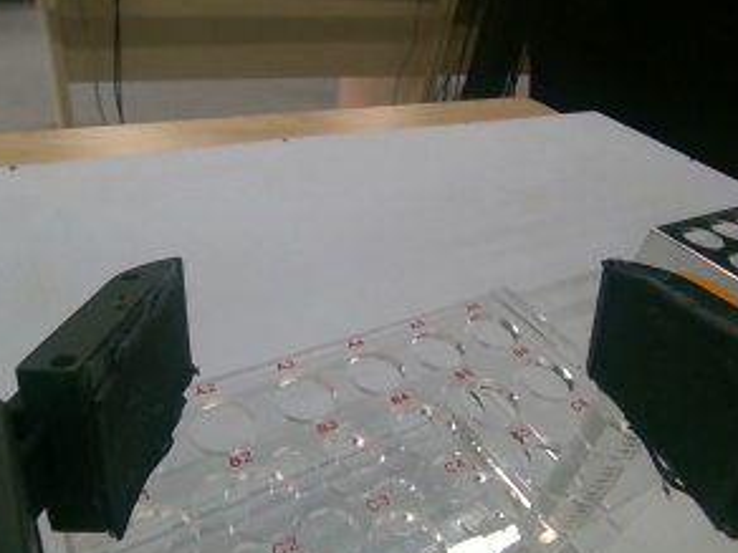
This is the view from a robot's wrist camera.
- Could you figure out which of pixel (26,218) and pixel (16,44) is farther away?
- pixel (16,44)
- What depth does the camera see pixel (155,152) at, in mm? No need to be exact.
- about 396 mm
- From the viewpoint of this shot, is pixel (29,119) under 1000 mm away?
- no
- How do pixel (395,102) and pixel (296,443) compare, which is closer to the camera?
- pixel (296,443)
- Pixel (395,102) to pixel (29,119), how far, in mm? No need to be exact.
- about 1339 mm
